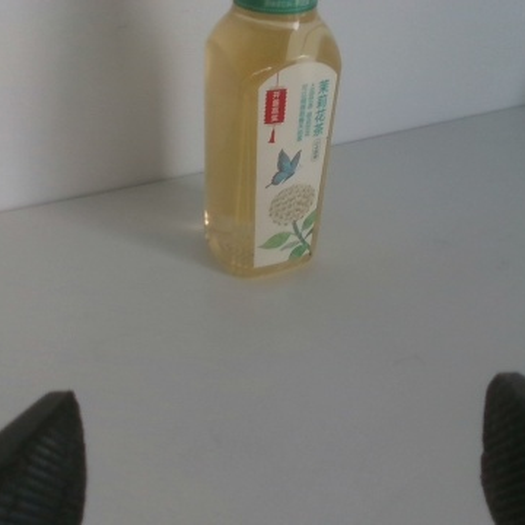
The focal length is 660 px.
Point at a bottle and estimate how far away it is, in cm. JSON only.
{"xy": [273, 53], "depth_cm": 30.6}
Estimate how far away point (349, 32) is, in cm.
46.0
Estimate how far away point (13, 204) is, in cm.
42.8
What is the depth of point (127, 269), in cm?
38.2
